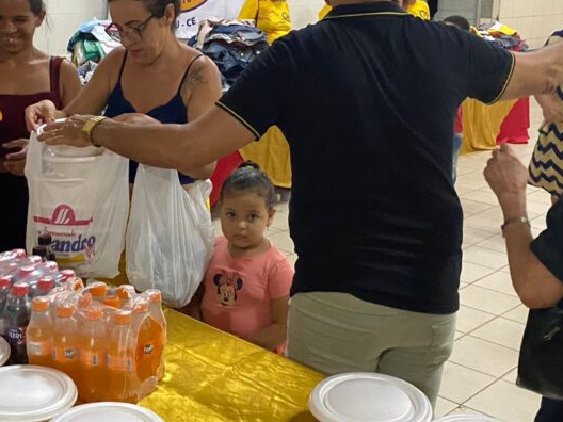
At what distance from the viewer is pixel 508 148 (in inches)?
69.3

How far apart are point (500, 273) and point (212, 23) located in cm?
291

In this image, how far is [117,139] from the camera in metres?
1.89

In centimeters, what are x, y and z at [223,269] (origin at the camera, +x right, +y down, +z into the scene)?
(-18, 18, 234)

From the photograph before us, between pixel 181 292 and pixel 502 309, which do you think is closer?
pixel 181 292

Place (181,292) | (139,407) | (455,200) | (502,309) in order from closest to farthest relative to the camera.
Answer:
1. (139,407)
2. (455,200)
3. (181,292)
4. (502,309)

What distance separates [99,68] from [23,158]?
0.41 metres

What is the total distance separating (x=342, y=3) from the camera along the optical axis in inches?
67.6

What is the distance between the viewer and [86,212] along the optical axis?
2022 millimetres

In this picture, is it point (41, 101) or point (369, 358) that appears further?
point (41, 101)

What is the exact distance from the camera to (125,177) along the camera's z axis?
207cm

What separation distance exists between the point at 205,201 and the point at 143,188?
0.82ft

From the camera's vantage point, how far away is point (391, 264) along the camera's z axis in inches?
68.0

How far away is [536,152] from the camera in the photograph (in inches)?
146

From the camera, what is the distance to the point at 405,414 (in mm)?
1495

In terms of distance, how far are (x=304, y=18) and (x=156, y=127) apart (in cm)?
613

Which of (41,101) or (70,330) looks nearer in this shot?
(70,330)

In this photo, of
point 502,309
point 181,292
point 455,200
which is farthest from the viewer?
point 502,309

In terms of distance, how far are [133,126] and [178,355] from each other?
0.59 metres

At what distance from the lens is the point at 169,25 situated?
7.67 ft

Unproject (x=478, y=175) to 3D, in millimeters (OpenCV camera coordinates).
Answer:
(1831, -349, 7359)

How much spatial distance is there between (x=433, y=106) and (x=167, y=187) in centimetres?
77

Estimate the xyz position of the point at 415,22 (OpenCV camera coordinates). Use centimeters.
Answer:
(30, -42, 170)
